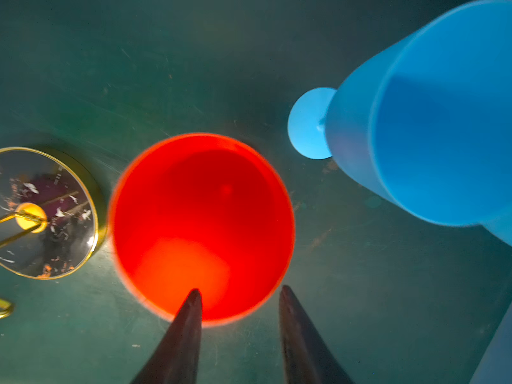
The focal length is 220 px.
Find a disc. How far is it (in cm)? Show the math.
Position in the image: (20, 178)
Edge pixels: (28, 276), (40, 150)
Apparent size = √((40 - 28)² + (276 - 150)²) = 127 px
Real size ≈ 15.3 cm
Distance = focal length × real size / apparent size = 220 × 15.3 / 127 = 26.5 cm
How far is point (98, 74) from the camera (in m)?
0.23
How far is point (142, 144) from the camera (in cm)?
25.1
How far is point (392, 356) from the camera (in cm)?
31.4
